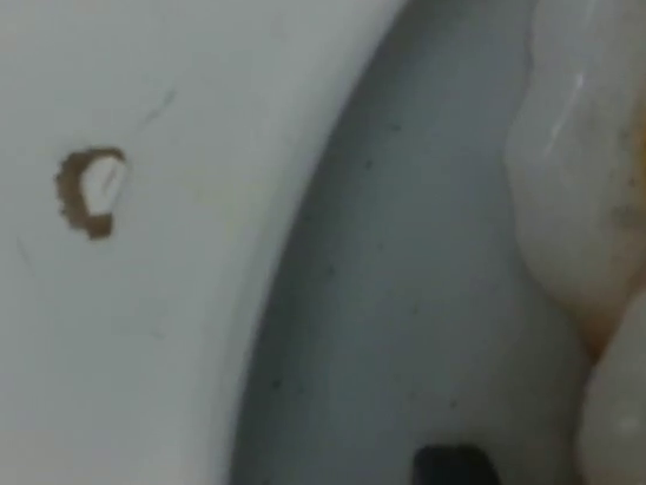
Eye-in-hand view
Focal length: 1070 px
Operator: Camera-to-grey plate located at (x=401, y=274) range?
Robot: 12.3 cm
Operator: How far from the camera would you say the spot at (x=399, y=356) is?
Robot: 12.3 cm
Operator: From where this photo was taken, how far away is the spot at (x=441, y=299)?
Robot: 12.5 cm
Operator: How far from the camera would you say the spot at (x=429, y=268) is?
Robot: 12.4 cm
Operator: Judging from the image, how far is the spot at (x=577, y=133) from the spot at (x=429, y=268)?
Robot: 2.2 cm
